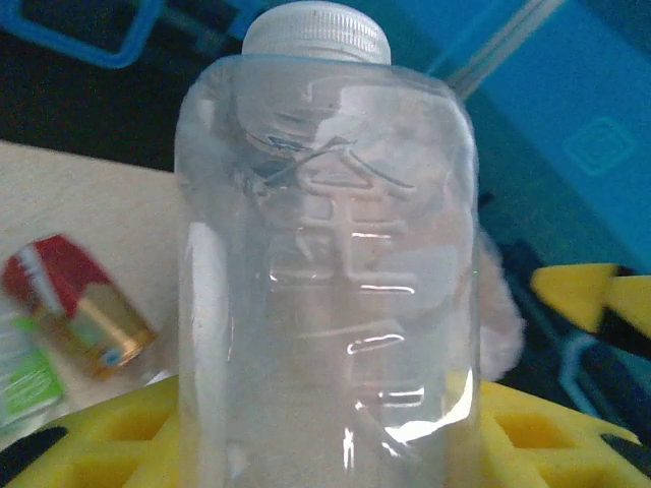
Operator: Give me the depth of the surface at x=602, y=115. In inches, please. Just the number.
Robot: 24.8
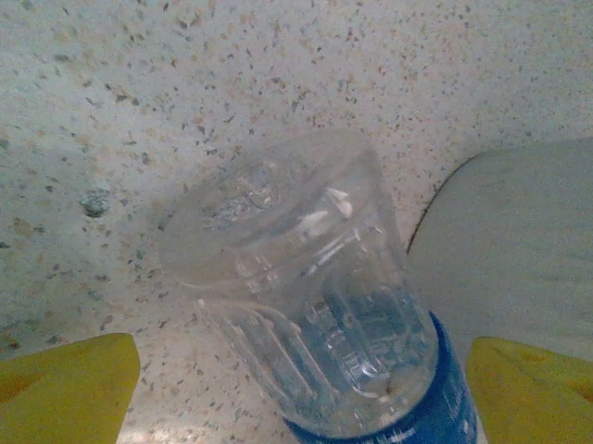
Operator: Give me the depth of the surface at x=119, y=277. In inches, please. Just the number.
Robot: 4.3
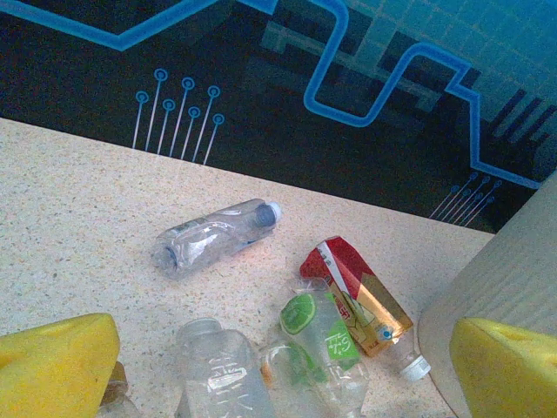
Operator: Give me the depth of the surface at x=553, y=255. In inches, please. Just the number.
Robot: 11.8
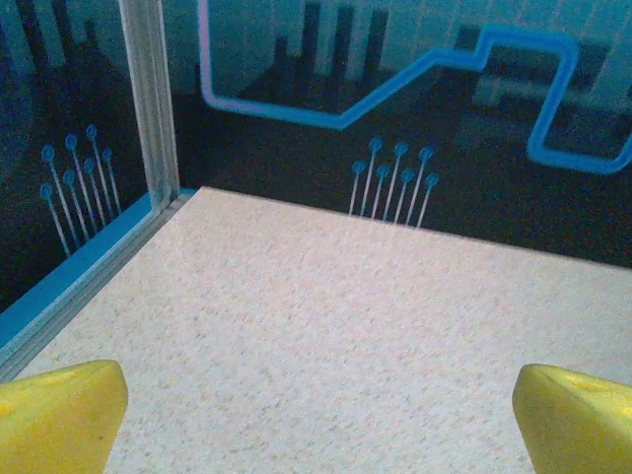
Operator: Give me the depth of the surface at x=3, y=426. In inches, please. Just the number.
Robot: 2.4
